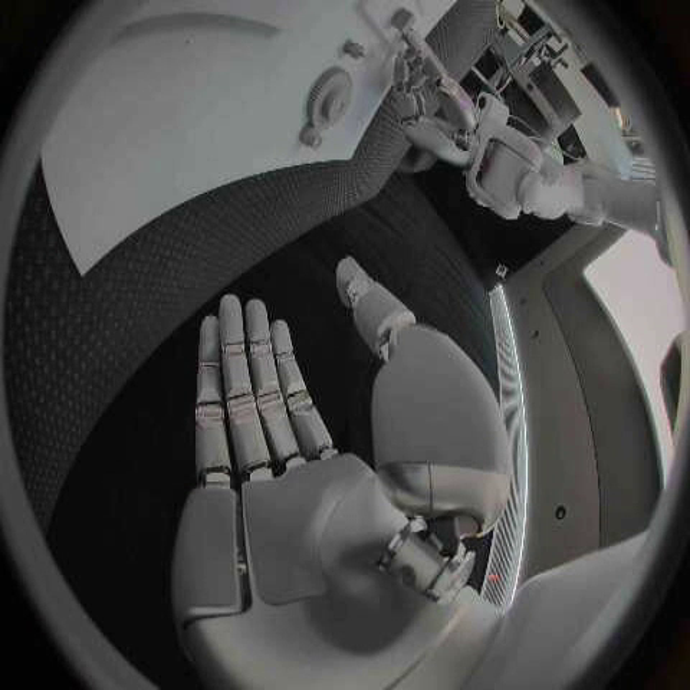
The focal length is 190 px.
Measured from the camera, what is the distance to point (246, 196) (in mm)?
175

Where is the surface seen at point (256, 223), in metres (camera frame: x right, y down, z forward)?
(-0.113, -0.131, 0.228)

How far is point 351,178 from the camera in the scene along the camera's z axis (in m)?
0.383

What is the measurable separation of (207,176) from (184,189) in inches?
0.85

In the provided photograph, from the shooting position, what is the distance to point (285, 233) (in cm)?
32.1

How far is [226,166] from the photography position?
12.2cm

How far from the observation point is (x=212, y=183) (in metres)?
0.123

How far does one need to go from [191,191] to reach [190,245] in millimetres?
53

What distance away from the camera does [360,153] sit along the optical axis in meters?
0.313

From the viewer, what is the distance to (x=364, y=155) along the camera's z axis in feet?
1.110

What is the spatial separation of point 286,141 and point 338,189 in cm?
24.3

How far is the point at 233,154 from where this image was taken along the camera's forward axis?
0.392ft

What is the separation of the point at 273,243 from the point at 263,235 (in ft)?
0.160

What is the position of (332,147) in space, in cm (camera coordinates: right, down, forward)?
(-1.0, -23.4, 23.0)

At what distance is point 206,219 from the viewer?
148 millimetres

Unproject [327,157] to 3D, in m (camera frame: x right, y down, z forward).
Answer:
(-0.019, -0.227, 0.240)
